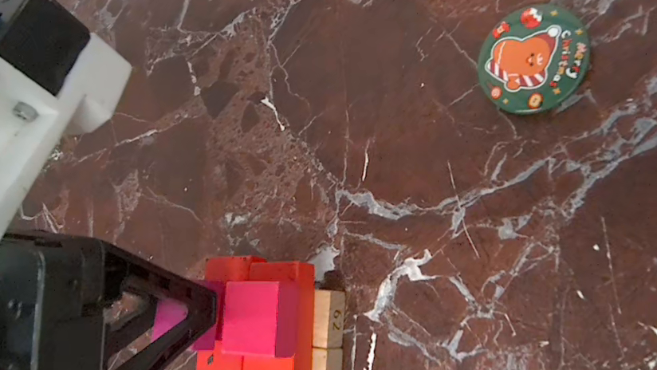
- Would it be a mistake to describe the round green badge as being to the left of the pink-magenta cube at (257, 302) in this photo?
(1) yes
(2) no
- 1
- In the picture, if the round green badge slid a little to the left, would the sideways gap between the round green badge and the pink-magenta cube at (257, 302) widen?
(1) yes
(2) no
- 2
